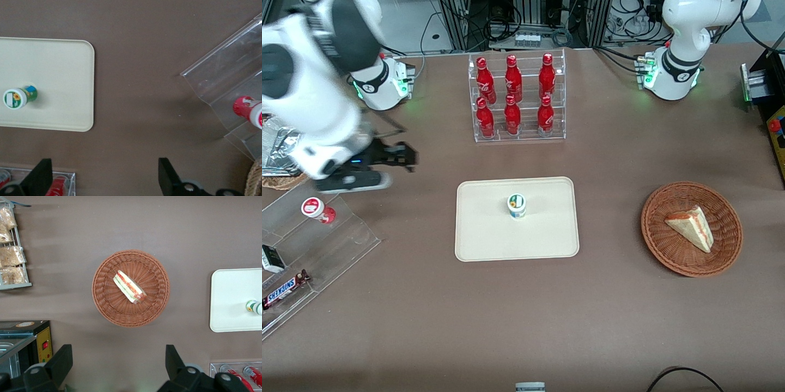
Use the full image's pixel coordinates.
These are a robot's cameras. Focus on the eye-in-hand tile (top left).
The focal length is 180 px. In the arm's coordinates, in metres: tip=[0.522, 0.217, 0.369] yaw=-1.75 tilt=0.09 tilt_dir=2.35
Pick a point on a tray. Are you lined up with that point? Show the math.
Tray: pixel (59, 69)
Where the gripper would land: (121, 88)
Offset right in the picture ≈ -0.179 m
Offset up in the picture ≈ 0.058 m
Picture right, in the arm's axes = (cos(yaw), sin(yaw)) = (cos(-1.75), sin(-1.75)) = (-0.178, -0.984)
Picture up, in the arm's axes = (-sin(yaw), cos(yaw)) = (0.984, -0.178)
Move = offset right × picture right + offset up × picture up = -0.179 × (-0.178, -0.984) + 0.058 × (0.984, -0.178) = (0.089, 0.166) m
Target = tip + move = (0.522, 0.217) + (0.089, 0.166) = (0.611, 0.383) m
Length of the move = √(0.089² + 0.166²) = 0.188 m
Lined up (within 0.02 m)? 0.188 ≥ 0.02, so no
